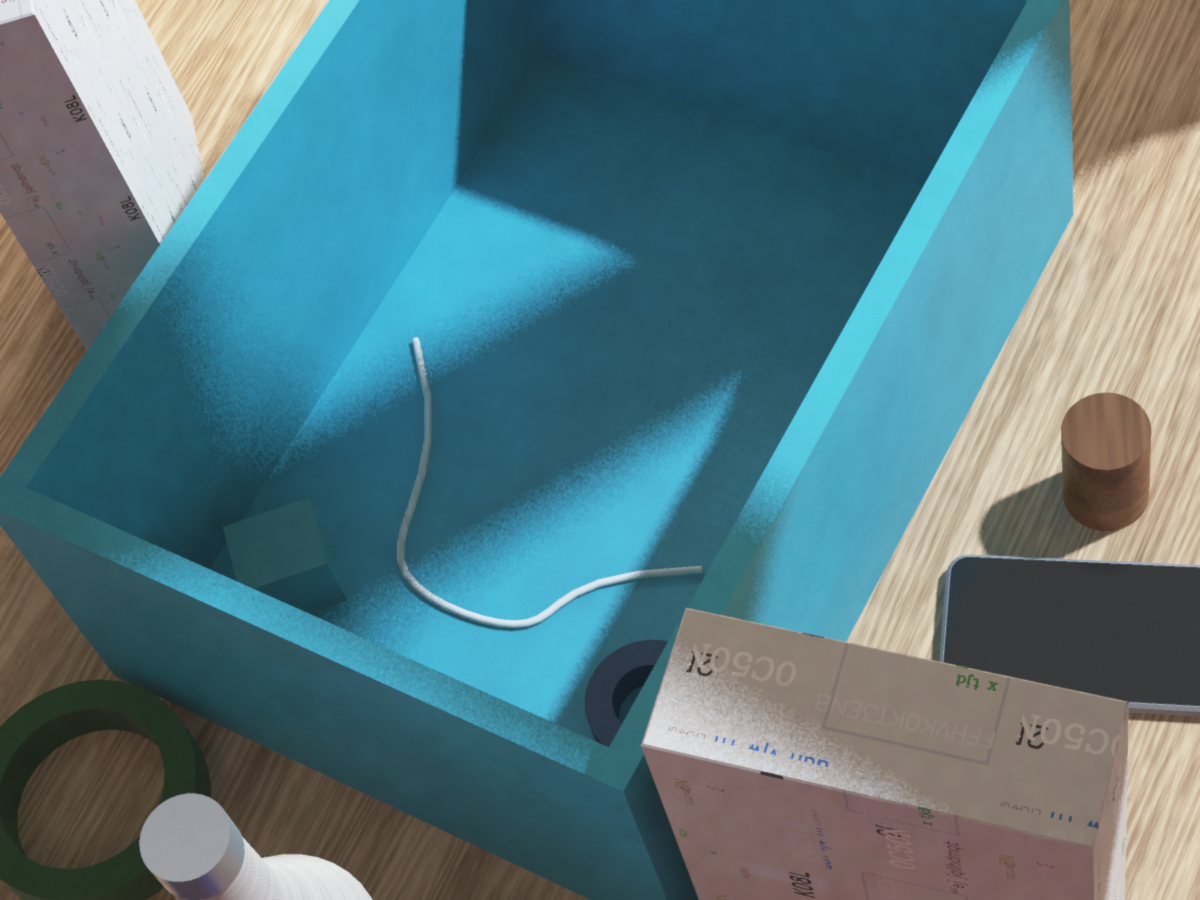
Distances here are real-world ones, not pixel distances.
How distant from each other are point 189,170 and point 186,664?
29.1cm

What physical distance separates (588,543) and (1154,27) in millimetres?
386

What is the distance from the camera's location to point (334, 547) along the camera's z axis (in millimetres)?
1251

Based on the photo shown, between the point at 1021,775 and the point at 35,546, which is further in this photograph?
the point at 35,546

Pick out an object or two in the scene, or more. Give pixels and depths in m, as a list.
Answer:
- cylinder (1106, 461): 1.147 m

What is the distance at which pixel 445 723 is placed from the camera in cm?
102.8

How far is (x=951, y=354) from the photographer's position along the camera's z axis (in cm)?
117.4

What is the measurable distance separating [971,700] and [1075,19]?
51.4 cm

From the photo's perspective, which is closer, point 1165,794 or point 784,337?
point 1165,794

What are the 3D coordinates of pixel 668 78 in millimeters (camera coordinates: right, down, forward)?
(34, -184, 1332)

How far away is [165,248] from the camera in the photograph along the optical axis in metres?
1.142

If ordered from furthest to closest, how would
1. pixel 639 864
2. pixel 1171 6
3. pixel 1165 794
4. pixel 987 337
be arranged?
pixel 1171 6 → pixel 987 337 → pixel 1165 794 → pixel 639 864

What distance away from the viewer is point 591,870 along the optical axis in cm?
110.5

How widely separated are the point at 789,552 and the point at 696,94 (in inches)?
13.59

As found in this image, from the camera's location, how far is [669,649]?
101.1 cm

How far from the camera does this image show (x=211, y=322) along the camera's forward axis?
117.8 cm

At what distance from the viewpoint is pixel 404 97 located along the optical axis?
1.261m

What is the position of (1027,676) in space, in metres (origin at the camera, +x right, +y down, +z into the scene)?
(0.184, 0.098, 1.157)
